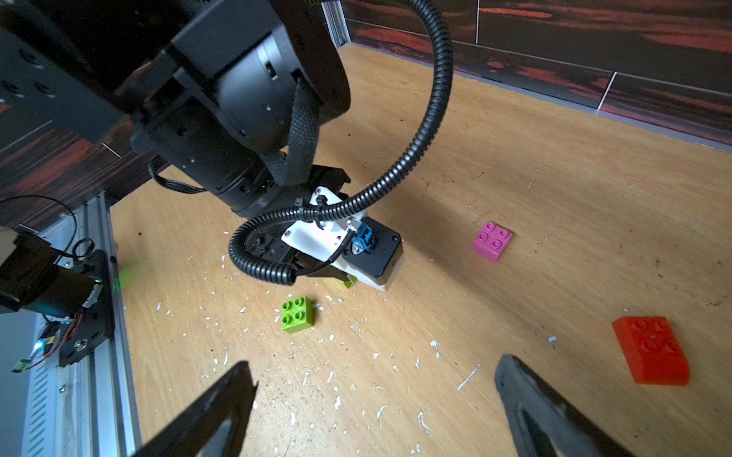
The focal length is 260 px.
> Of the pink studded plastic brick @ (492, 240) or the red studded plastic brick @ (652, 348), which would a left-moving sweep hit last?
the pink studded plastic brick
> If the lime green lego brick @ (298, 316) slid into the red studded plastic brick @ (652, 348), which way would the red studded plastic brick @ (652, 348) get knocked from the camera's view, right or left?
right
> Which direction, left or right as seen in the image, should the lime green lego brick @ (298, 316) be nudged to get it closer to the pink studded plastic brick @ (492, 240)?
right
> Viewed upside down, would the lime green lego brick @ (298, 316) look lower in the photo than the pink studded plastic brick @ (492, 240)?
no
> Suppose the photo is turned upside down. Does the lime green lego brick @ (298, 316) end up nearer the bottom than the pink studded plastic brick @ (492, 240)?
no
